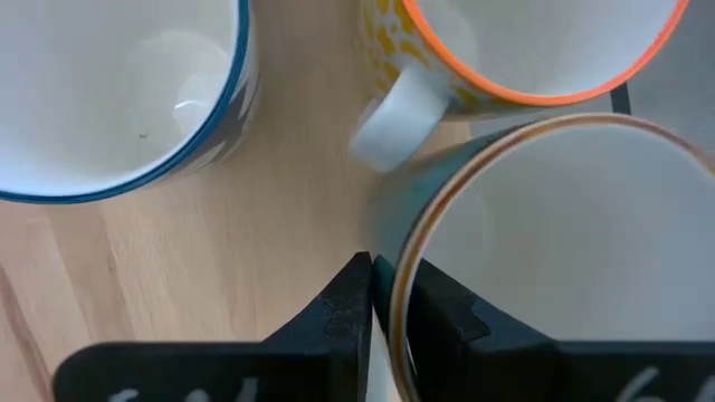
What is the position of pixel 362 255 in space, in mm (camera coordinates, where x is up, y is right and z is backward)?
(-15, 3, -103)

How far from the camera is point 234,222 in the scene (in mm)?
330

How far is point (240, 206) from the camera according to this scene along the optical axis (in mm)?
330

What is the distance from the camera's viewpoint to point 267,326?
34.4cm

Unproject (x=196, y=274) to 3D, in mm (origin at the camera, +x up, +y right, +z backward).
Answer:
(-65, -143, -329)

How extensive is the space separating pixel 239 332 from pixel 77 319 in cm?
14.0

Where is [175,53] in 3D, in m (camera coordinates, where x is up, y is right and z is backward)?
(0.077, -0.090, -0.183)

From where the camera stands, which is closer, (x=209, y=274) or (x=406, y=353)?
(x=406, y=353)

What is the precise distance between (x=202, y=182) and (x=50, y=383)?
0.734ft

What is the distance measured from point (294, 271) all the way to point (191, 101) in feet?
0.647

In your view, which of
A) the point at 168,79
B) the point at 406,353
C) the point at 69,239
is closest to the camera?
the point at 406,353

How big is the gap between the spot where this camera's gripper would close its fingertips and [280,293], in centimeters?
25.6

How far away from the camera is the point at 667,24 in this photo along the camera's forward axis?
0.287 feet

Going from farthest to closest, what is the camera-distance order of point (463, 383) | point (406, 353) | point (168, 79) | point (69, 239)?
point (69, 239) → point (168, 79) → point (406, 353) → point (463, 383)

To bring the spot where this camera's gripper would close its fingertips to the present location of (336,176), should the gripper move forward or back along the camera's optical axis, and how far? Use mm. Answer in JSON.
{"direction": "forward", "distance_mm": 231}

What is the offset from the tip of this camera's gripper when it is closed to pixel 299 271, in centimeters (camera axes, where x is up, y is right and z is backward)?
(-4.7, -6.1, -23.4)

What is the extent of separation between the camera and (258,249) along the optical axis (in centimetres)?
33.6

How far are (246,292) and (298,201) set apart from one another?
0.098 m

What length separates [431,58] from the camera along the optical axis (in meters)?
0.088

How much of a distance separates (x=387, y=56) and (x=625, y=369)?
0.099 metres

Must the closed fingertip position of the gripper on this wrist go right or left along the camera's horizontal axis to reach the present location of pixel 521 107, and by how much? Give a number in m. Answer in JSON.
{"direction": "right", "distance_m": 0.031}

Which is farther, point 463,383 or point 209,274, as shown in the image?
point 209,274

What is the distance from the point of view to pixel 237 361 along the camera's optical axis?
0.034 m

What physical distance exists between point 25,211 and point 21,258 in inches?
1.59

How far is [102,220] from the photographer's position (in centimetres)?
31.2

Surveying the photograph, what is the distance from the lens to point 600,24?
107mm

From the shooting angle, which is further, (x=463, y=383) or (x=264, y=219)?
(x=264, y=219)
